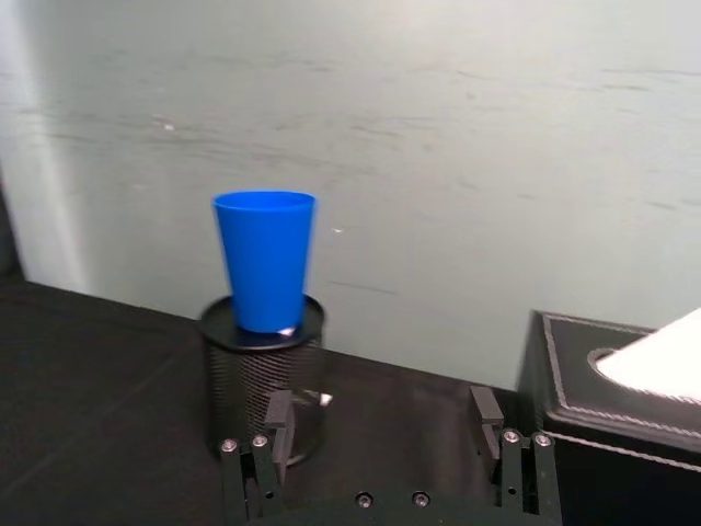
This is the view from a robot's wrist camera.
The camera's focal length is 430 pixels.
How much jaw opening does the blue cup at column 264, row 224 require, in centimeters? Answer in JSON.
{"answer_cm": 4.8}
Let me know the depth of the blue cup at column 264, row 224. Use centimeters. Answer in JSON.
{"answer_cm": 24.1}
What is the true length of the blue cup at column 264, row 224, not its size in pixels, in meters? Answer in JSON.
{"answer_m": 0.094}
